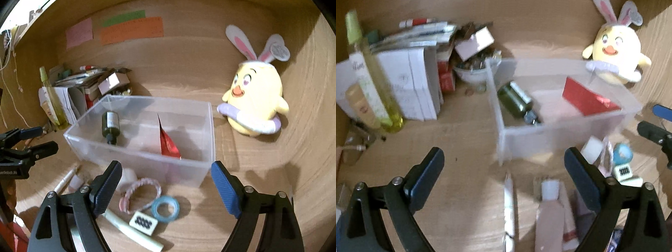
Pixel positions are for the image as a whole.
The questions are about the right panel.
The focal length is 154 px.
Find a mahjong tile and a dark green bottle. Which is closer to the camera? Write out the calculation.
Mahjong tile: pixel (624, 172), depth ~ 16.8 cm
Dark green bottle: pixel (517, 101), depth ~ 23.5 cm
Compare the depths: 16.8 < 23.5
Answer: mahjong tile
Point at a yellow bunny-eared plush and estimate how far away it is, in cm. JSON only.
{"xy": [617, 54], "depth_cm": 29.9}
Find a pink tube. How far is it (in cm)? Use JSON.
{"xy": [548, 219], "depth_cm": 13.1}
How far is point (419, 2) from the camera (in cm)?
23.9
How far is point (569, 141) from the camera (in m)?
0.20
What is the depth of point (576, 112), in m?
0.28
